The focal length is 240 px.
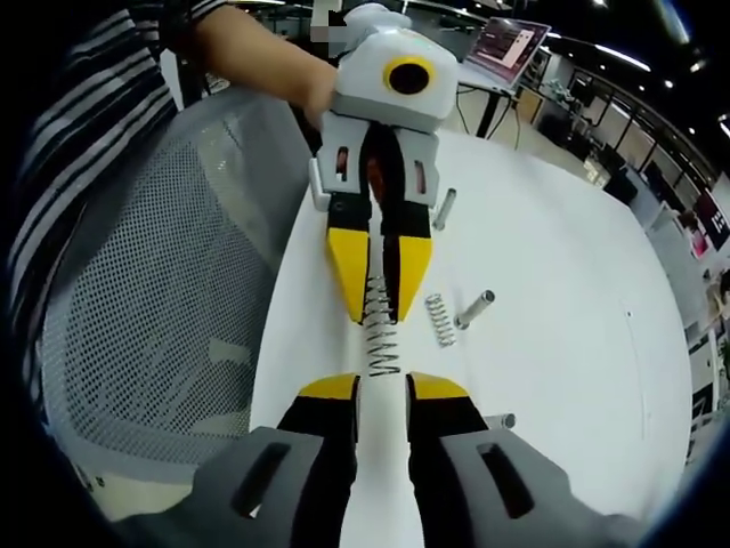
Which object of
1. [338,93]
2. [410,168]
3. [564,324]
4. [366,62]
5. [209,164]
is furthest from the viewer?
[564,324]

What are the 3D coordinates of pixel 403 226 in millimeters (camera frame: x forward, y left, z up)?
(137, -17, 25)

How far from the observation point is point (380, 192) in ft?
0.63

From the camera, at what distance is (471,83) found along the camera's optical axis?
1.335 feet

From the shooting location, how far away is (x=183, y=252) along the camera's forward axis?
16.5 centimetres

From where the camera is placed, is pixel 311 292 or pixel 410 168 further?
pixel 311 292

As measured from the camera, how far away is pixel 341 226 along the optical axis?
0.13 m

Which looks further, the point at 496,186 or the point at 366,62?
the point at 496,186

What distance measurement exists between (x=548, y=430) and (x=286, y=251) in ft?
1.14

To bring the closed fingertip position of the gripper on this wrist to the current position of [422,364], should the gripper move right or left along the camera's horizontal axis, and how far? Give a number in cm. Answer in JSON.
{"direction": "right", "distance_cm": 3.9}

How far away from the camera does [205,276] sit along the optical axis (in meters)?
0.19

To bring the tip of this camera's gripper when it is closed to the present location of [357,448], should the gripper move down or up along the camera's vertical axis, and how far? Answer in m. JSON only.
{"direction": "down", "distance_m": 0.078}

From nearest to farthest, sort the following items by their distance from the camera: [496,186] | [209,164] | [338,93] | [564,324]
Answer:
[338,93], [209,164], [564,324], [496,186]

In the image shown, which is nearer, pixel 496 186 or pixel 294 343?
pixel 294 343

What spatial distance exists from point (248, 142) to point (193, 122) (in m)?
0.08

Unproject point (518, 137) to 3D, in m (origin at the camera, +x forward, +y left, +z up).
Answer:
(2.763, -2.175, 2.004)

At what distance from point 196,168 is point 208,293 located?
12.3 cm

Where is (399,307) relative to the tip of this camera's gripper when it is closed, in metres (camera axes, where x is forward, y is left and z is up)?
(0.002, -0.010, 0.042)

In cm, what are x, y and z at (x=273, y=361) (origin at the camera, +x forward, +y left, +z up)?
(18.7, 8.7, -7.8)

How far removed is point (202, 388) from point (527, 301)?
357mm

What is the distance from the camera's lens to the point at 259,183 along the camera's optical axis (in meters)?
0.26

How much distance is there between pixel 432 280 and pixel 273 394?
192 millimetres

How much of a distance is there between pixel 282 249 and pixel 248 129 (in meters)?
0.16

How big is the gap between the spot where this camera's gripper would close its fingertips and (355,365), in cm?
7.4

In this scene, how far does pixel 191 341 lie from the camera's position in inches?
6.43

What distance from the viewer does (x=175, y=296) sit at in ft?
0.51

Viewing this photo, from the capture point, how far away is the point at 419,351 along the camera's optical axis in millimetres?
208
